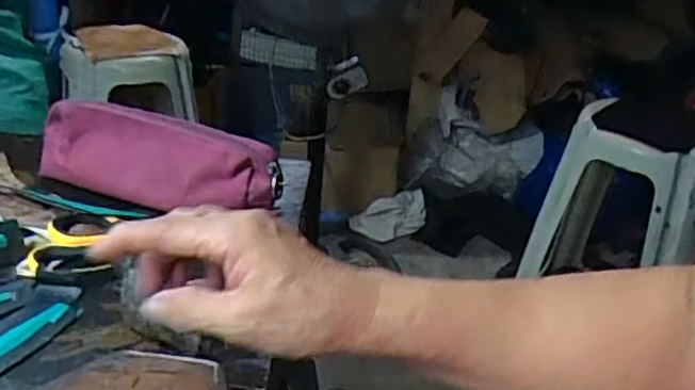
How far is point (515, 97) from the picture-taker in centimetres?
183.1

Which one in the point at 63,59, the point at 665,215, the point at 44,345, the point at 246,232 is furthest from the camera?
the point at 63,59

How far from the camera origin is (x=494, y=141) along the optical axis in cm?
187.4

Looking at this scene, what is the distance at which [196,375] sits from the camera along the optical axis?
0.40m

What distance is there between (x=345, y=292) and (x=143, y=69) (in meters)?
1.34

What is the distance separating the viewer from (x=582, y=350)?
0.35 meters

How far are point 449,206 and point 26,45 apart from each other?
1.26 metres

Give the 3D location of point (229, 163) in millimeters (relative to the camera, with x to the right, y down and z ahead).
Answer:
(-98, -26, 564)

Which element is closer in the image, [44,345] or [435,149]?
[44,345]

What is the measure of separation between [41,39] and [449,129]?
48.73 inches

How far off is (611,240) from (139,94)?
1299mm

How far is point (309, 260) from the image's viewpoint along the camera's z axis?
1.150ft

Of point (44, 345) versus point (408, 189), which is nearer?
point (44, 345)

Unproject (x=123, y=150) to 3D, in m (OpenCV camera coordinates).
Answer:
(-0.197, -0.039, 0.596)

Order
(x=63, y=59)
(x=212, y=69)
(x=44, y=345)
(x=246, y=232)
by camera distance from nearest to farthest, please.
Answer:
(x=246, y=232) → (x=44, y=345) → (x=63, y=59) → (x=212, y=69)

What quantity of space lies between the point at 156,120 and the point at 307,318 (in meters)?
0.32

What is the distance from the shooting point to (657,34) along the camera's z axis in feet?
5.92

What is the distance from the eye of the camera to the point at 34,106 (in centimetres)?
188.4

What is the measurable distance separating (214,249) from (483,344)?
14.7 centimetres

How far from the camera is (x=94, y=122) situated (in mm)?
612

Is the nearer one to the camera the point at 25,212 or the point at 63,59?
the point at 25,212

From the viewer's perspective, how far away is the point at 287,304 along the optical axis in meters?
0.34

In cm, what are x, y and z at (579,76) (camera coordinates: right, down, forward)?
(62.9, -32.3, 184.7)
